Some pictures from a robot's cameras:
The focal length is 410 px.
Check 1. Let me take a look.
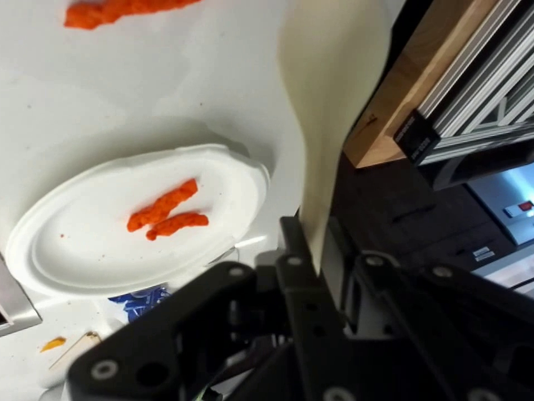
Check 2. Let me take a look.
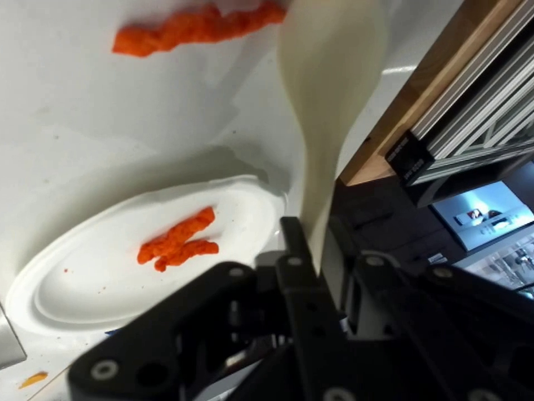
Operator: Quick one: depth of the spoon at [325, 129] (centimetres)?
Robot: 14.7 centimetres
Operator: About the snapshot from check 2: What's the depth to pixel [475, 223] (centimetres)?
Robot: 187.7 centimetres
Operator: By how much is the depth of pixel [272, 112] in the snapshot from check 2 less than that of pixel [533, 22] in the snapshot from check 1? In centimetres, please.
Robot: 11.4 centimetres
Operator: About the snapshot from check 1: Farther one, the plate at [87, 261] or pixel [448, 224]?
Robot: pixel [448, 224]
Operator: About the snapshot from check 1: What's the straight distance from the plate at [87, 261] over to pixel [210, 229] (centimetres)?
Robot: 8.1 centimetres
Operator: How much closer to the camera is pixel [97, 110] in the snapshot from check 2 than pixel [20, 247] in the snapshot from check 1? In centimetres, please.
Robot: 5.9 centimetres
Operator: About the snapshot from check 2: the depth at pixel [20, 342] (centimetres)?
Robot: 23.4 centimetres
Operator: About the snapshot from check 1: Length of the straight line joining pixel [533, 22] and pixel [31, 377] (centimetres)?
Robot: 49.7 centimetres
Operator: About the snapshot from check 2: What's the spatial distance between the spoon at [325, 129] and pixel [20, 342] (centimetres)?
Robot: 21.9 centimetres
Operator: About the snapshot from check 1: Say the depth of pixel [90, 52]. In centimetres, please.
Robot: 13.9 centimetres
